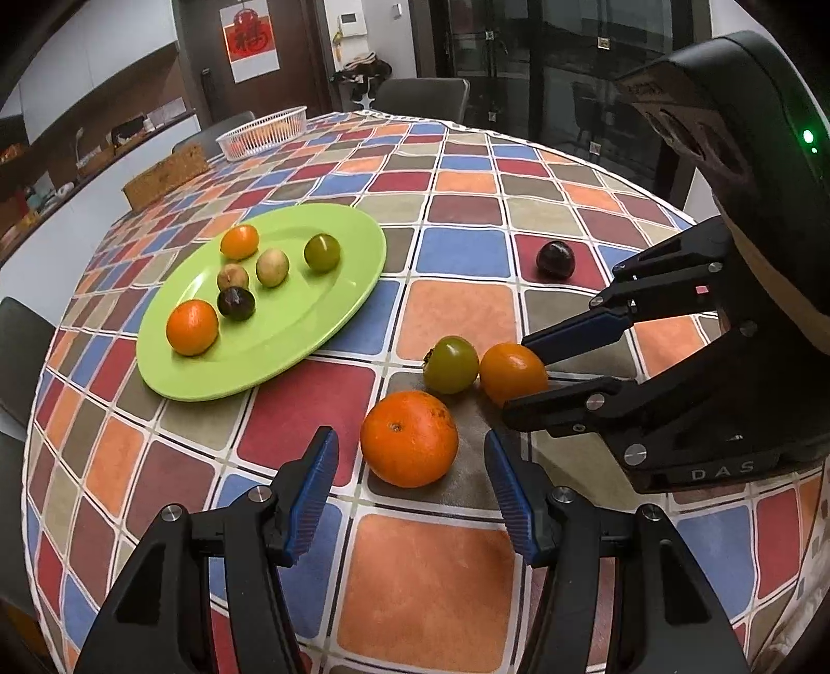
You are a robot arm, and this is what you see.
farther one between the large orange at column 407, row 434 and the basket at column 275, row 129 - The basket
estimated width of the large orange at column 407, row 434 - 37 mm
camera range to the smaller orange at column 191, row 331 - 170 mm
